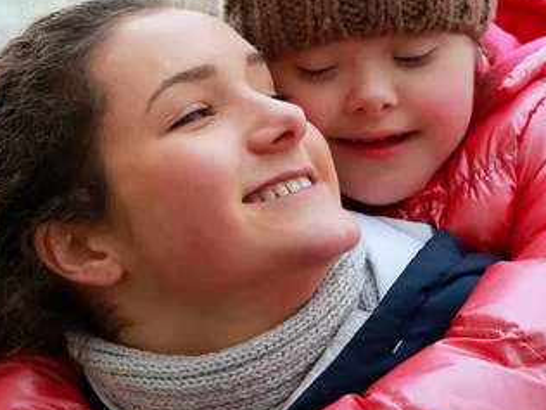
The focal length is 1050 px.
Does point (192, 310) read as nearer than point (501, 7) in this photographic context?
Yes

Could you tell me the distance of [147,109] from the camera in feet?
5.34

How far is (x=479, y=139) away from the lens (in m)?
2.00

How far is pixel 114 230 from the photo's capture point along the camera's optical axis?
1.69m

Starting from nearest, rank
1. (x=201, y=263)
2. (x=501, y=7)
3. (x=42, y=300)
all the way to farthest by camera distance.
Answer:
(x=201, y=263) → (x=42, y=300) → (x=501, y=7)

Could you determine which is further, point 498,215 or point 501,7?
point 501,7

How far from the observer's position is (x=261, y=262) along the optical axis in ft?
5.12

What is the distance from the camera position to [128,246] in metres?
1.68

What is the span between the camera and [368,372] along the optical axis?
5.28ft

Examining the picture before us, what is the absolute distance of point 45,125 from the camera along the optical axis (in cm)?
173

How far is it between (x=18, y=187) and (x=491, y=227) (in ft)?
2.71

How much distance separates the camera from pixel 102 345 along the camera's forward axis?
1.77 meters

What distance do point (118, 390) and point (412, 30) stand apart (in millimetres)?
831

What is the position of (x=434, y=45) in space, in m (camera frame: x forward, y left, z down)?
(1.98, -0.31, -0.30)

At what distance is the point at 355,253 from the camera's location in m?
1.76

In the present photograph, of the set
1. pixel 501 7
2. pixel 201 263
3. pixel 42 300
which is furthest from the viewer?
pixel 501 7

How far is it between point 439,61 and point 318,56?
24 centimetres

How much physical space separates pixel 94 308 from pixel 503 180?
0.76 meters

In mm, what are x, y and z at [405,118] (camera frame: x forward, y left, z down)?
(1940, -245, -160)

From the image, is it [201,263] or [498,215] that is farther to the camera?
[498,215]

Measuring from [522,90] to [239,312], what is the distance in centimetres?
77

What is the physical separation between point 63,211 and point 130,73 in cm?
25

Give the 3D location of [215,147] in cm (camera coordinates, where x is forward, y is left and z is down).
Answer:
(157, 9, -8)
